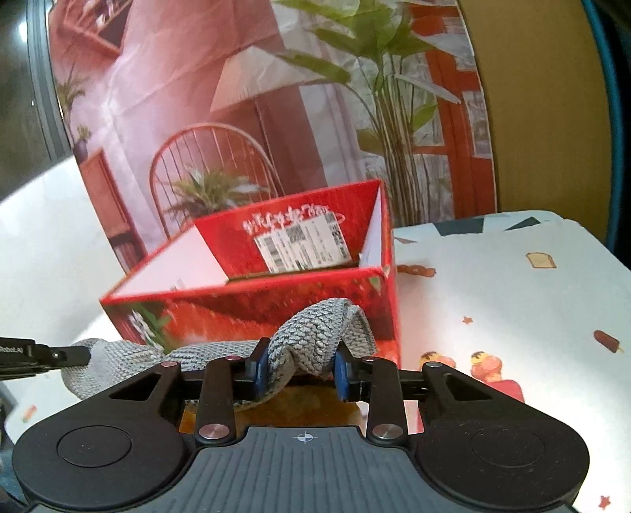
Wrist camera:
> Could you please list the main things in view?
Open red box, grey knitted fabric, black gripper, printed backdrop, patterned table surface
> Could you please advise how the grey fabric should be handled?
Keep a steady hold on it and lift it gently so it doesn't snag or slip.
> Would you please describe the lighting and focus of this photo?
The scene is brightly lit, and the main objects are clear enough to make out.
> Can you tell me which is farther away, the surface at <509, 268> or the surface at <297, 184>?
surface at <297, 184>
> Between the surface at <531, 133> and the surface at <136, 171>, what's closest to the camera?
surface at <531, 133>
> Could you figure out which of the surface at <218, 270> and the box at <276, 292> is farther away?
surface at <218, 270>
